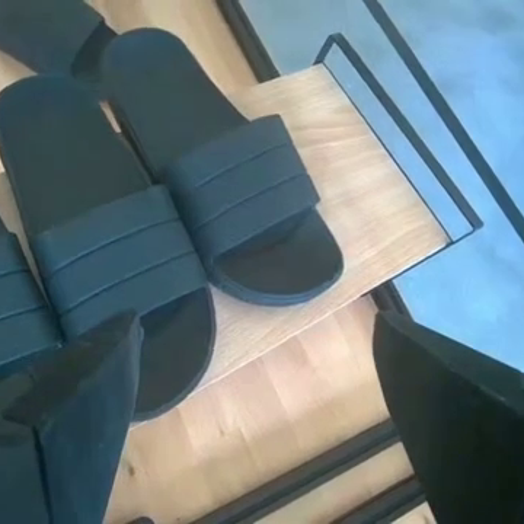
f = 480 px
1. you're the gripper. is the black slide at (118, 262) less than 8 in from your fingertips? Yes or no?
Yes
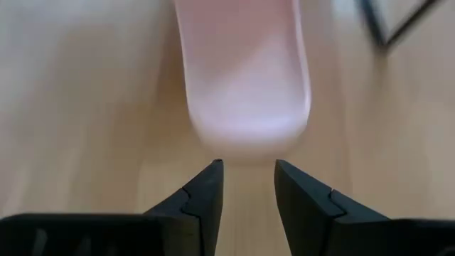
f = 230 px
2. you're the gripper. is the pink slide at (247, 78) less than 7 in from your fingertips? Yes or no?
Yes
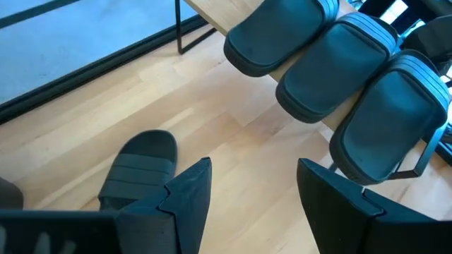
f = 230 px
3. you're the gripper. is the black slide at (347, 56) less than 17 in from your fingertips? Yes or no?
Yes
